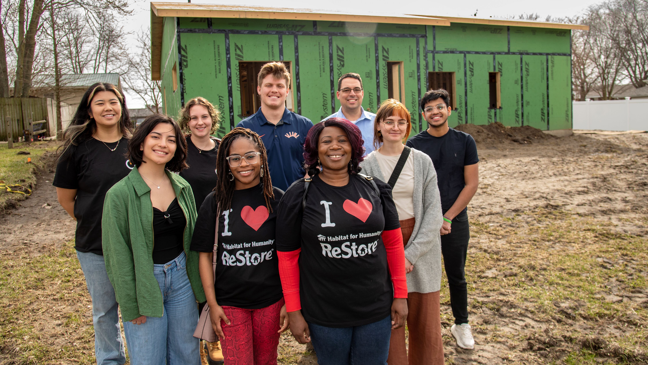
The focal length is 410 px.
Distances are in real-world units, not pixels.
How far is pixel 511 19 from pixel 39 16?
61.4 ft

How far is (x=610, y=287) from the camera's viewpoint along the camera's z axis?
4.13 metres

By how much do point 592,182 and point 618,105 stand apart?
1484cm

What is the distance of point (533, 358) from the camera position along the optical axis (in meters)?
3.00

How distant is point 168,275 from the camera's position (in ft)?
7.12

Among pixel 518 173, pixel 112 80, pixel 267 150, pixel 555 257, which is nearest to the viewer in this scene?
pixel 267 150

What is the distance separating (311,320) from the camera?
6.55ft

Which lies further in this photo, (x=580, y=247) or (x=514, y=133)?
(x=514, y=133)

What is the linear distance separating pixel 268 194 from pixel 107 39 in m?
29.7

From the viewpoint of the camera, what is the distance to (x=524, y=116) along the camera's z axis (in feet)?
53.4

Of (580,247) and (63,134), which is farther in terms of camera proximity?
(580,247)

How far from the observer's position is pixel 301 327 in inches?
79.0

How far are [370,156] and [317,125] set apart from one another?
1.93ft

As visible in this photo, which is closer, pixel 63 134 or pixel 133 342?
pixel 133 342

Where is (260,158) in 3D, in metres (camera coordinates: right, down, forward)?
(-0.35, -0.13, 2.28)

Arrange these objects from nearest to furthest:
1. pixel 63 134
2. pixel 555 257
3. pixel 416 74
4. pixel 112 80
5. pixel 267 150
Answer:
pixel 63 134, pixel 267 150, pixel 555 257, pixel 416 74, pixel 112 80

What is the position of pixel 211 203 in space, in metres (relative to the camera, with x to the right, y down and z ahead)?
(-0.60, 0.11, 2.20)

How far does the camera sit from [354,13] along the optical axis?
12.1 meters

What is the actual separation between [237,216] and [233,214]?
0.08ft

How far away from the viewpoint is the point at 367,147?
3.36 metres

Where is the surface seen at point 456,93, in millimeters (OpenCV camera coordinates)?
(4855, -3268, 15000)

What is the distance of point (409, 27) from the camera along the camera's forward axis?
1319 cm

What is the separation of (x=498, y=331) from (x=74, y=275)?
4.73 metres
